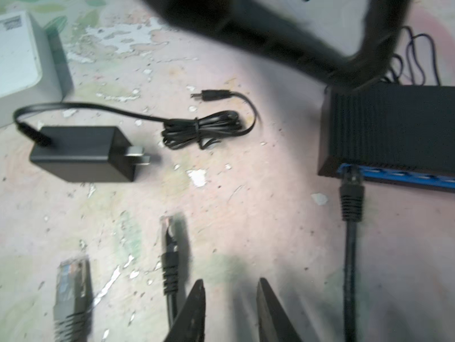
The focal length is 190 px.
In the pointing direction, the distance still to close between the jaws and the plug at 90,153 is 0.051 m.
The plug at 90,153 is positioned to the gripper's left.
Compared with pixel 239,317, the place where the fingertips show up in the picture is higher.
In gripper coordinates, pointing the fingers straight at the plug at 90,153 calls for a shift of 0.084 m left and 0.047 m up.
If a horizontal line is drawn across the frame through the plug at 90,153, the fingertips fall below it.
